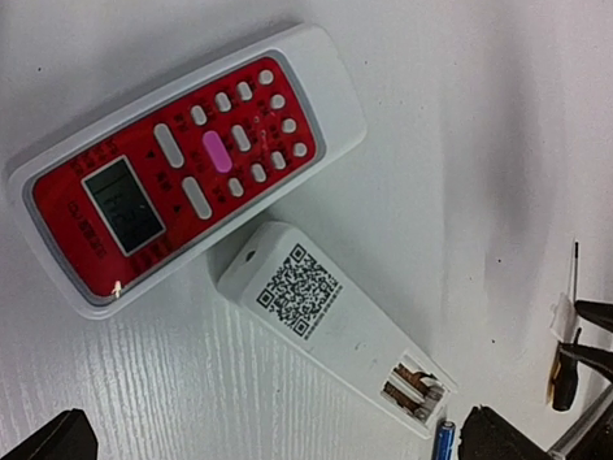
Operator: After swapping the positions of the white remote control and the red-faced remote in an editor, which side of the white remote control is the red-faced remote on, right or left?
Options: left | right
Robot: right
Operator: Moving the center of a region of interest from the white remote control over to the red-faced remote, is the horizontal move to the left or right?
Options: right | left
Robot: left
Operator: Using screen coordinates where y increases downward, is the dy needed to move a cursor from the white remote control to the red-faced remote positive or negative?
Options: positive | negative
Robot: negative
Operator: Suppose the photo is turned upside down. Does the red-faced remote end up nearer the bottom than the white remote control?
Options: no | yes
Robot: yes
